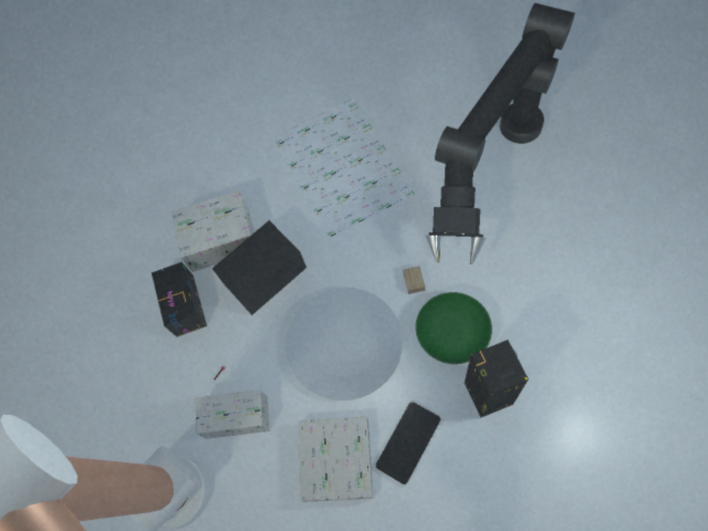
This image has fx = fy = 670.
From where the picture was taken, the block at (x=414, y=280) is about 1.35 metres away.
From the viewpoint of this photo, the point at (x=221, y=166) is 1.53 metres away.
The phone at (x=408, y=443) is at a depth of 1.24 metres.
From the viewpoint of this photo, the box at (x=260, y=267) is 1.32 metres away.
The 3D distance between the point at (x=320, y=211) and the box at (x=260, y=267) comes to 0.21 metres.
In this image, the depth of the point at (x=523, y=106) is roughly 1.39 metres.
